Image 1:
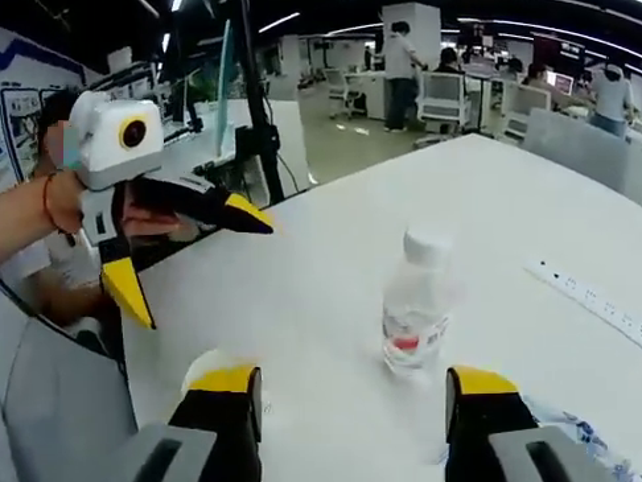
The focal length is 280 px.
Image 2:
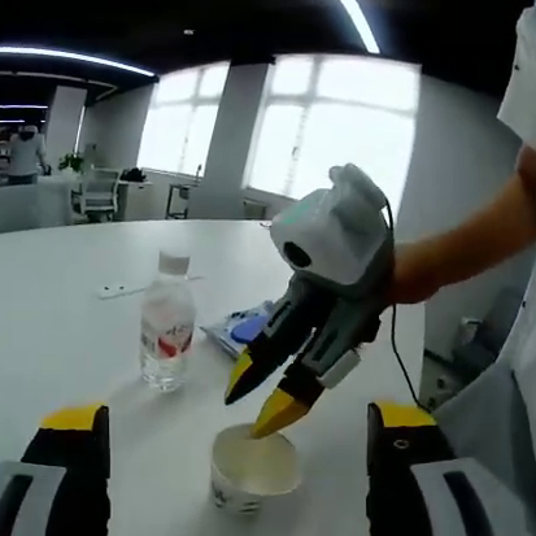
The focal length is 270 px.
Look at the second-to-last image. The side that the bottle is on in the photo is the right.
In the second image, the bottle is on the left.
